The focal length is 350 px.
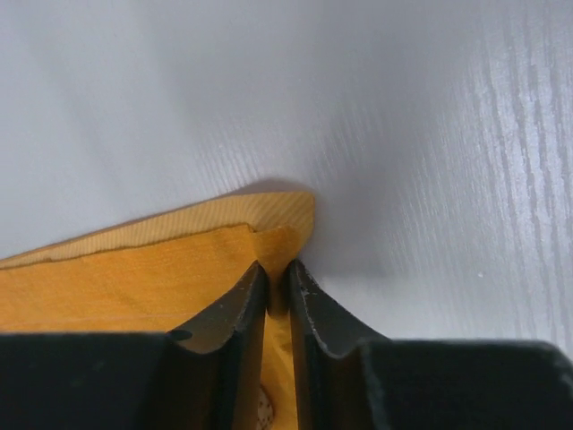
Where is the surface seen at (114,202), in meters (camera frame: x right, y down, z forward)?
(-0.084, -0.007, 0.170)

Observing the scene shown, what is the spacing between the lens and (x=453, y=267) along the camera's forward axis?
0.12 m

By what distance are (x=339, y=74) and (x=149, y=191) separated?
99mm

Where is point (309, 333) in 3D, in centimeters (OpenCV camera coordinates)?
(0.5, 2.5, 7.5)

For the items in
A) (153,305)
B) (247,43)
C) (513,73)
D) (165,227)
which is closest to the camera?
(513,73)

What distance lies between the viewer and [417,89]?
0.10 m

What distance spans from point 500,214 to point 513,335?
0.161ft

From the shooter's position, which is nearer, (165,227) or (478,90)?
(478,90)

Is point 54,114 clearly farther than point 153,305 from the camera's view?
No

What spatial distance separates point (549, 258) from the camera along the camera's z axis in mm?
109

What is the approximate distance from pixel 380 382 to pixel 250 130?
10.7 cm

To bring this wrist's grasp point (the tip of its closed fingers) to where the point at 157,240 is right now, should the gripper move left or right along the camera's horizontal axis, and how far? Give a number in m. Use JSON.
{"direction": "left", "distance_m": 0.058}

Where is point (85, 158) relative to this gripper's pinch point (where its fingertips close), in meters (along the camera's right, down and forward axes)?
(-0.090, -0.048, 0.014)

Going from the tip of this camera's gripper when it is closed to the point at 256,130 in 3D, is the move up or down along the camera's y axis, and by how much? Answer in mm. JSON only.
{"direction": "up", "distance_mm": 51}

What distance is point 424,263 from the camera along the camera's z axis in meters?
0.12

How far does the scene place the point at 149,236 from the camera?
168 millimetres

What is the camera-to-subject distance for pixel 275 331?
15.8 centimetres

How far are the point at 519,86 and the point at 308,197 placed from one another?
71mm

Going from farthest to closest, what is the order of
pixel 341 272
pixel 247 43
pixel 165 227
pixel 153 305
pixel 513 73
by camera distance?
pixel 153 305 > pixel 165 227 > pixel 341 272 > pixel 247 43 > pixel 513 73

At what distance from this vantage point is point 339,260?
0.14 m

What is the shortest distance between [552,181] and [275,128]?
86 millimetres

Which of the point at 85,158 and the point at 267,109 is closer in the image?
the point at 267,109

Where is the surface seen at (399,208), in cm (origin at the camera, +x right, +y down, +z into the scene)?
(3.9, -0.3, 11.9)

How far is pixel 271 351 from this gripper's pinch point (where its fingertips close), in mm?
47

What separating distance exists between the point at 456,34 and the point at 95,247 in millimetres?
190

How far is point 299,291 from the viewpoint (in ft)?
0.35

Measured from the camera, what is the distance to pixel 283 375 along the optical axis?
6.86 inches
